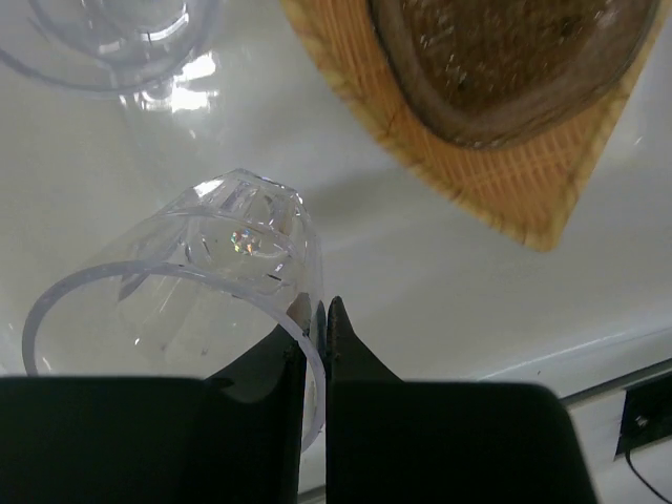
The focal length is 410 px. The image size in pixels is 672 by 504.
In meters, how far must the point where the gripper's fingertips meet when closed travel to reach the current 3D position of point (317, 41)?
0.123

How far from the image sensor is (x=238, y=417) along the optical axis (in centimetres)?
4.5

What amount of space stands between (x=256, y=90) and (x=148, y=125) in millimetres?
63

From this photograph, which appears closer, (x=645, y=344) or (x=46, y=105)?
(x=46, y=105)

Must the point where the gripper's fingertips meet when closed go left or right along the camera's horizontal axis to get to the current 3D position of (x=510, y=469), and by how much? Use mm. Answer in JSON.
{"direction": "right", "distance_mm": 19}

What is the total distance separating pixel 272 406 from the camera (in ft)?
0.180

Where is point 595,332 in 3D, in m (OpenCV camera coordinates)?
(0.244, 0.072, 0.383)

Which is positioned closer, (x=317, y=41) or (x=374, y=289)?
(x=317, y=41)

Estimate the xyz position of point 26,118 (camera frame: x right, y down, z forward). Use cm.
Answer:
(-16.2, -7.2, 21.4)

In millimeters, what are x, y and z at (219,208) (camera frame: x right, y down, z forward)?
(-68, -28, 241)

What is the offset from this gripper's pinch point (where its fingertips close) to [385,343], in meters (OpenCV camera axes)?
(0.047, 0.055, 0.188)

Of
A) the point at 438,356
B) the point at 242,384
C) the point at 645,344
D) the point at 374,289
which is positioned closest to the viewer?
the point at 242,384

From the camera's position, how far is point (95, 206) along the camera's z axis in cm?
24.1

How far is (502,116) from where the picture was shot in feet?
0.741

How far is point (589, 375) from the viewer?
1.352ft

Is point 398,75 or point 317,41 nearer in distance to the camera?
point 317,41

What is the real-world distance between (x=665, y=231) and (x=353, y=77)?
307 mm

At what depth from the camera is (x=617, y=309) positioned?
1.227 feet

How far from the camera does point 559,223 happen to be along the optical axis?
0.227 m

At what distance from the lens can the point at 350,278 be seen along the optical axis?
0.301 m

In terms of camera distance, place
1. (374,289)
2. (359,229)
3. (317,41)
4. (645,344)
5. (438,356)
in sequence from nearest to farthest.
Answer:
(317,41) → (359,229) → (374,289) → (438,356) → (645,344)

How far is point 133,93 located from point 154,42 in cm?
2.9

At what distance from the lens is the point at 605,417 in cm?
44.0

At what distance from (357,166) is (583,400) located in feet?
1.188

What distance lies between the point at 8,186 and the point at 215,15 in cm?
14.8

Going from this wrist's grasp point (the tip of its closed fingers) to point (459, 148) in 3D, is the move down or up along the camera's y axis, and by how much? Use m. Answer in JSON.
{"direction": "up", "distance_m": 0.076}

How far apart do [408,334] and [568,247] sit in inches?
5.74
